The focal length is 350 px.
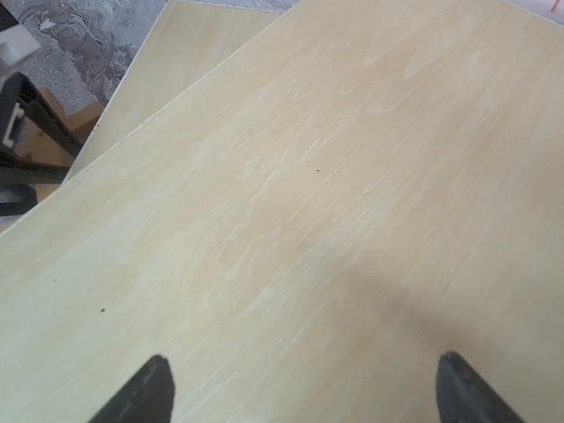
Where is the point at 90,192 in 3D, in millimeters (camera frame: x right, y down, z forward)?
(-106, -11, 207)

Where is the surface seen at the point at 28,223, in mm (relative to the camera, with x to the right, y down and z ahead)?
(-134, 5, 201)

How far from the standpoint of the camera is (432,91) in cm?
21.7

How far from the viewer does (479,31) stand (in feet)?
0.767

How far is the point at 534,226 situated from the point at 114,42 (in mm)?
459

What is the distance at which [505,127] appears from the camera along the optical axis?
0.203 metres

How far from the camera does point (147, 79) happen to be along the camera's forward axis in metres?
0.306

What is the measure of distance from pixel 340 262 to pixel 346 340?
0.034 meters

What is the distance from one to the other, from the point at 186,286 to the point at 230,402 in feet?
0.175

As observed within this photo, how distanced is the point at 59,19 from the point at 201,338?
482mm

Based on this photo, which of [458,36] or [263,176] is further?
[458,36]

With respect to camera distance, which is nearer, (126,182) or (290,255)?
(290,255)

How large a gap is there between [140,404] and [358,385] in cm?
10.3

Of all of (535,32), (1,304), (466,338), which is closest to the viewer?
(466,338)

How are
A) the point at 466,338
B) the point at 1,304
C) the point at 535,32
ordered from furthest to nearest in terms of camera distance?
the point at 535,32 → the point at 1,304 → the point at 466,338

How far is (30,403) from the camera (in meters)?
0.171

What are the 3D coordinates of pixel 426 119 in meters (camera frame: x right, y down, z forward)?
(0.090, -0.054, 0.210)

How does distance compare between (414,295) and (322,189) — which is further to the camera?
(322,189)

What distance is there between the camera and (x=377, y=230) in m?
0.187

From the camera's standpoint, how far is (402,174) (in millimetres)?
198

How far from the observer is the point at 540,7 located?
371 millimetres

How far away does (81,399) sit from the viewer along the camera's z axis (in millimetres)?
169

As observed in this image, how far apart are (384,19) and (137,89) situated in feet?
0.683
